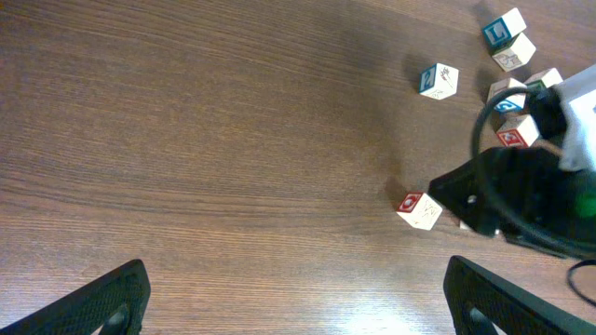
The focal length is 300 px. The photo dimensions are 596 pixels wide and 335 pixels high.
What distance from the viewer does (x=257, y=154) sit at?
0.316 m

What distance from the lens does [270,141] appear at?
1.053 ft

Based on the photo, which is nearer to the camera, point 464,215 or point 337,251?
point 464,215

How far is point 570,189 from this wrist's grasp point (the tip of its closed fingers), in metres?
0.209

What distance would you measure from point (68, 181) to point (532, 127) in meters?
0.519

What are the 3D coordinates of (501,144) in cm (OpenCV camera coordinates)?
(27.3, -3.2, 40.4)

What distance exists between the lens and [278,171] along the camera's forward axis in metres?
0.321

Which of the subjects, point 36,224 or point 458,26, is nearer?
point 36,224

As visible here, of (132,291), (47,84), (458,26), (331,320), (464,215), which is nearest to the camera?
(132,291)

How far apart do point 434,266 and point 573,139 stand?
0.682 ft

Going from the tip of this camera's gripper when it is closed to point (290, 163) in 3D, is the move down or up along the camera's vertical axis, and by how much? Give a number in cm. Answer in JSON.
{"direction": "up", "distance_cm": 3.9}

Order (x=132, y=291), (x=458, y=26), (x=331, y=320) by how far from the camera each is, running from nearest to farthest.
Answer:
1. (x=132, y=291)
2. (x=331, y=320)
3. (x=458, y=26)

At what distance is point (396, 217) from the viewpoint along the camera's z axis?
0.353 m

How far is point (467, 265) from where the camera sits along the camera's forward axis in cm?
8.6

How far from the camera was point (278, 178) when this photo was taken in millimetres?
320

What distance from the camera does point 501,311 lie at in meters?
0.070

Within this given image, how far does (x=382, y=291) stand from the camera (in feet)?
1.120

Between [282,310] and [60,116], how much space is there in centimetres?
28.1

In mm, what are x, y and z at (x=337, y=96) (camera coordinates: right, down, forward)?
(44, -83, 346)

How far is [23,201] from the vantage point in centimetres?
26.0

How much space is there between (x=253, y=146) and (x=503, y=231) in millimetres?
228

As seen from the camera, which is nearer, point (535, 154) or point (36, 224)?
point (535, 154)

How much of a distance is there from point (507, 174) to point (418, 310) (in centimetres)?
21.2

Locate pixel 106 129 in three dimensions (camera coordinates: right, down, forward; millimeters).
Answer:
(-180, -36, 281)

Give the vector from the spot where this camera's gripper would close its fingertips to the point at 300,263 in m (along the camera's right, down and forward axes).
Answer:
(0.003, 0.067, 0.224)

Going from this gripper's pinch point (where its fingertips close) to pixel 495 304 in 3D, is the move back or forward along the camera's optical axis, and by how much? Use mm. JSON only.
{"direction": "back", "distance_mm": 23}

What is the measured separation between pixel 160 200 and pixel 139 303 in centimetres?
21.7
